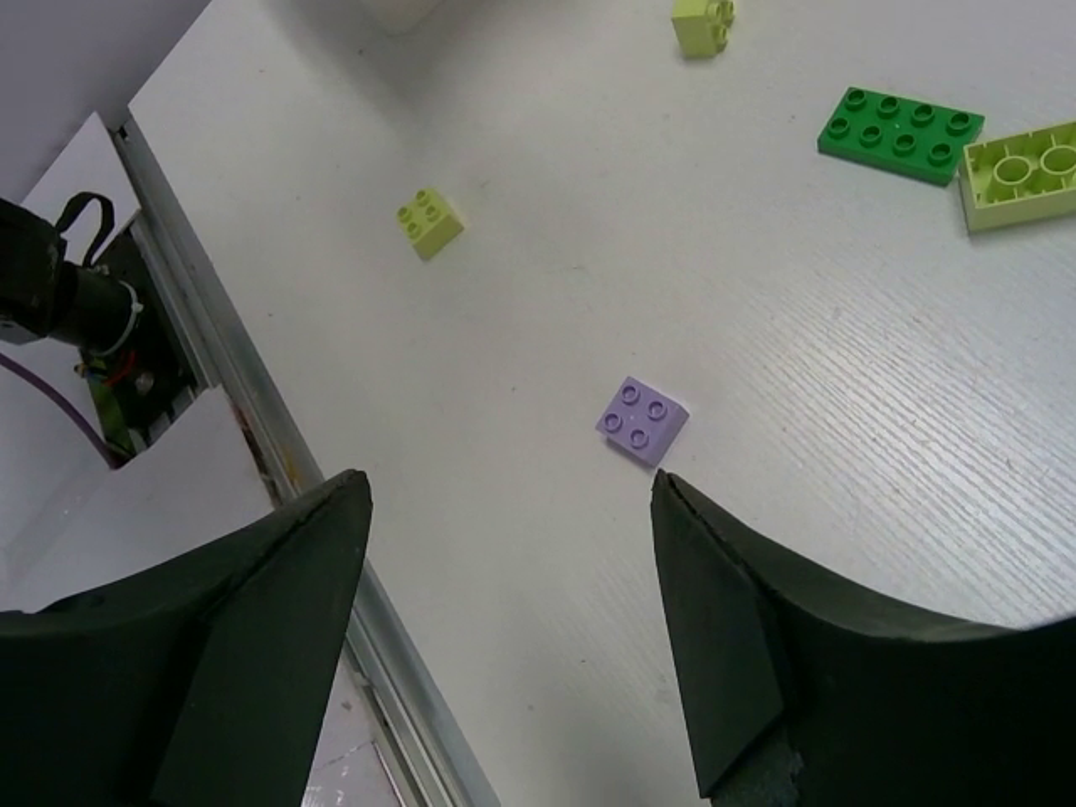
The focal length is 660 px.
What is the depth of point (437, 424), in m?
0.396
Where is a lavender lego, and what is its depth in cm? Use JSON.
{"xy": [641, 421], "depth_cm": 31.8}
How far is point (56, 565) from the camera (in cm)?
53.0
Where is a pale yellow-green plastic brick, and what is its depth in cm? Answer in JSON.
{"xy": [1017, 177], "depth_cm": 27.9}
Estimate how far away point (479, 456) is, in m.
0.377
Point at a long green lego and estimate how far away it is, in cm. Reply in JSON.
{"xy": [901, 135], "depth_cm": 30.4}
